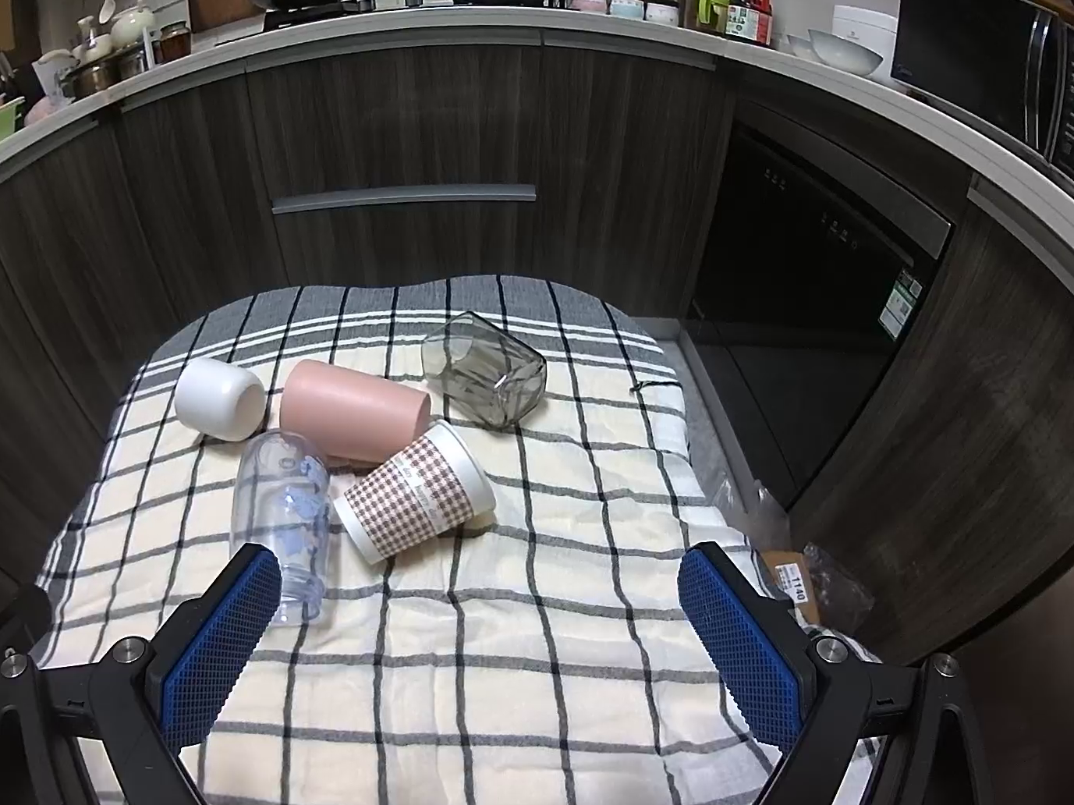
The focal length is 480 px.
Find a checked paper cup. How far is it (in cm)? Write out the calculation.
Position in the image: (413, 502)
Edges: (353, 542), (474, 458)
Span in the image = sqrt((474 - 353)**2 + (542 - 458)**2) = 147 px
Actual span ~ 9.4 cm
Depth = focal length * actual span / span in the image = 480 * 9.4 / 147 = 30.7 cm
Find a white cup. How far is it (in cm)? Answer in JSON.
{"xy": [221, 397], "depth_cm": 35.7}
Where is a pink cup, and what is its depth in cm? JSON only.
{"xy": [353, 420], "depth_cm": 34.1}
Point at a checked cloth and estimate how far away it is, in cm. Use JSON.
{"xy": [473, 693], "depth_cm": 25.5}
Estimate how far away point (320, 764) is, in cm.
21.8
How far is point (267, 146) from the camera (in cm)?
83.8
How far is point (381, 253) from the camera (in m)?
1.048
